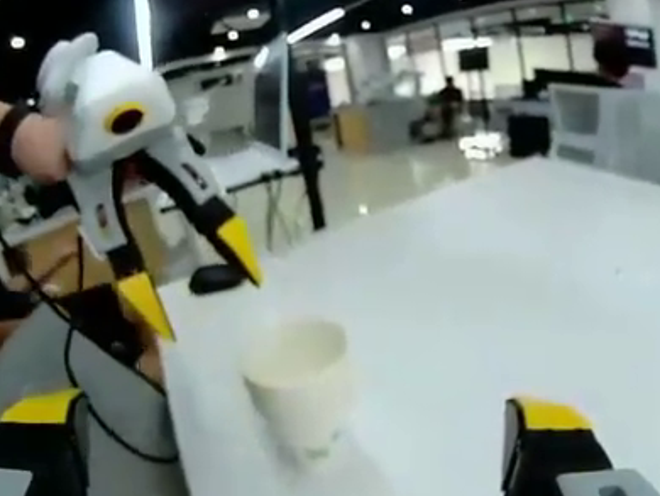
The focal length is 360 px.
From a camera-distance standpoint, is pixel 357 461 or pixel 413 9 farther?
pixel 413 9

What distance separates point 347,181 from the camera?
4311 mm

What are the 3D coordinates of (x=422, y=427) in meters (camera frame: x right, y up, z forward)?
(0.083, -0.155, 0.279)

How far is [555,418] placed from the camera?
0.079m

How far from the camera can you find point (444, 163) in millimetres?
4496

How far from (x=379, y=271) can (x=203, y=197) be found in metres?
0.358

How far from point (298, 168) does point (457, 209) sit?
346mm

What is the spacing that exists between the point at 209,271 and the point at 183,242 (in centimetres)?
179.5

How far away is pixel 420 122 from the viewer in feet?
17.279

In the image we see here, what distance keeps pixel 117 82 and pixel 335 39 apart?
5944 mm

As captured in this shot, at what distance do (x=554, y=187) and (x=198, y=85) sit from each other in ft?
18.766

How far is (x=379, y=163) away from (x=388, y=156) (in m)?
0.388

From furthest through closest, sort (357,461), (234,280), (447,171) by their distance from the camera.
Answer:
(447,171)
(234,280)
(357,461)

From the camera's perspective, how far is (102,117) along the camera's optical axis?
0.168 m

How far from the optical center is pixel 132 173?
233 millimetres

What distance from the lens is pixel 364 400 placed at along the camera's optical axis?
32.0 centimetres

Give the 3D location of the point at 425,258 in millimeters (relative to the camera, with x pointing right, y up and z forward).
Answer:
(153, -16, 563)

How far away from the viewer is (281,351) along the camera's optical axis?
232 mm

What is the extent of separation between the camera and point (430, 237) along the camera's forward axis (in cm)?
63.1

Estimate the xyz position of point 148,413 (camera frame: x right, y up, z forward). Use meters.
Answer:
(-0.184, -0.174, 0.310)

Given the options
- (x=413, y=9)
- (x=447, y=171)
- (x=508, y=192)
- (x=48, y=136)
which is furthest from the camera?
(x=413, y=9)

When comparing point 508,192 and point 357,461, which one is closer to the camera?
point 357,461

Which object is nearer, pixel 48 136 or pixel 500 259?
pixel 48 136
